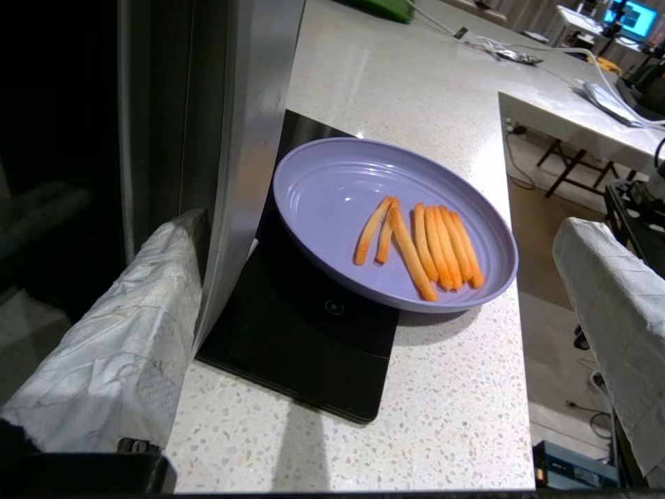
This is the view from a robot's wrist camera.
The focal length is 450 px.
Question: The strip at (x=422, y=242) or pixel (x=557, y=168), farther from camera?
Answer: Pixel (x=557, y=168).

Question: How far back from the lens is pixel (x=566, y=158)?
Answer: 2.319 meters.

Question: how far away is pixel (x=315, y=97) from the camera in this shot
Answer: 0.524 meters.

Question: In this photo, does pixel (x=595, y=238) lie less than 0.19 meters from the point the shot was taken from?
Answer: Yep.

